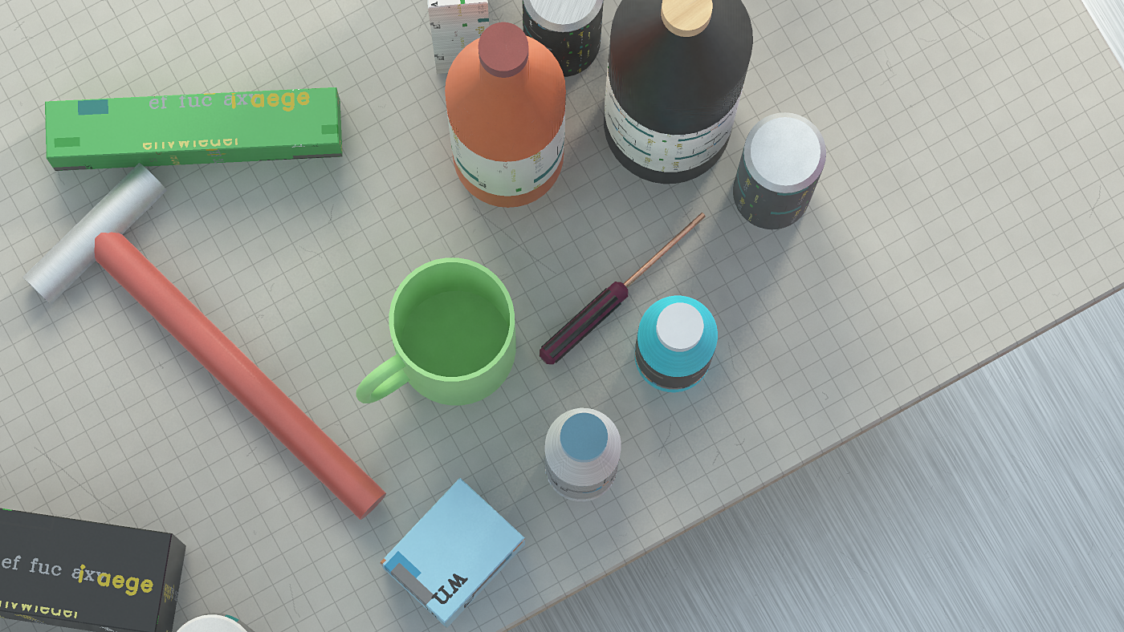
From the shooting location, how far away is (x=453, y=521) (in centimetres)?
219.4

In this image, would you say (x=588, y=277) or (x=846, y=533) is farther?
(x=846, y=533)

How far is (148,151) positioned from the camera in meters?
2.239

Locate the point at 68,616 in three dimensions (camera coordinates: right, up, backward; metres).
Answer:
(-0.316, -0.193, -2.145)

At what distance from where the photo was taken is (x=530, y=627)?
294.1 cm

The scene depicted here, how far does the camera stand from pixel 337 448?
223.1 centimetres

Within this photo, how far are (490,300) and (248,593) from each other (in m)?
0.255

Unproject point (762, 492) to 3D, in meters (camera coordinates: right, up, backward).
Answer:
(0.177, -0.157, -2.961)

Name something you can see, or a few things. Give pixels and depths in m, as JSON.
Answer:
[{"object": "can", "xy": [566, 30], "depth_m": 2.164}, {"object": "bottle", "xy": [507, 116], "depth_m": 2.065}]

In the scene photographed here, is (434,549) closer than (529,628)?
Yes

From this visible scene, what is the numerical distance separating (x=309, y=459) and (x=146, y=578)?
0.145 m

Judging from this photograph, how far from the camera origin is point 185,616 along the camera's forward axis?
87.86 inches

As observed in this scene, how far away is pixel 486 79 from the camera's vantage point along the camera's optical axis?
2025 mm

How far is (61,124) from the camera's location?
7.356 ft

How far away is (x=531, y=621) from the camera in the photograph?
9.651 ft

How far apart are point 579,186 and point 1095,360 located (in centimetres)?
85.1

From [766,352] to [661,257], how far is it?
0.097m
